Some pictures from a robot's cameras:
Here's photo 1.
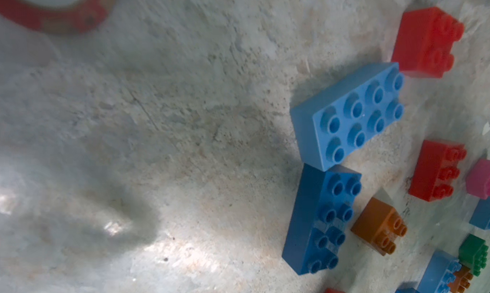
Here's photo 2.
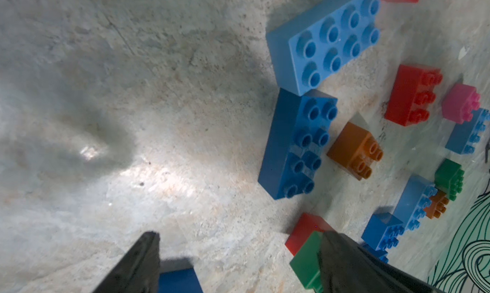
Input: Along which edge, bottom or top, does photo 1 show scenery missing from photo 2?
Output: Top
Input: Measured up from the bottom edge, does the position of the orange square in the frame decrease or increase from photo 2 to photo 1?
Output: Decrease
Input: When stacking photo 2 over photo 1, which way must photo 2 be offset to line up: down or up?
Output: Down
